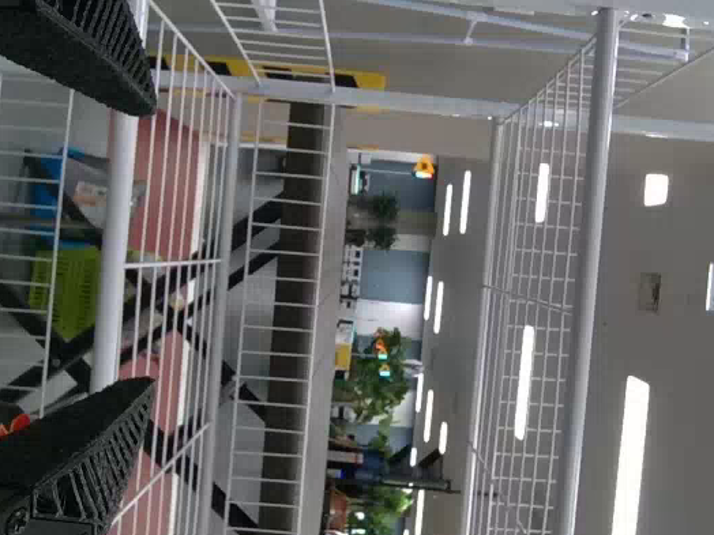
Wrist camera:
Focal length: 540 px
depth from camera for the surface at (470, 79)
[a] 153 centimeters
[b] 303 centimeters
[a]
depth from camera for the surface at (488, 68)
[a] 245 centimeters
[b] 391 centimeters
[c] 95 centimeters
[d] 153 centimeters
[d]
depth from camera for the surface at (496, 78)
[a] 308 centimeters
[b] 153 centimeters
[b]
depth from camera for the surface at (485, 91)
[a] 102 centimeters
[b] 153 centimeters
[b]
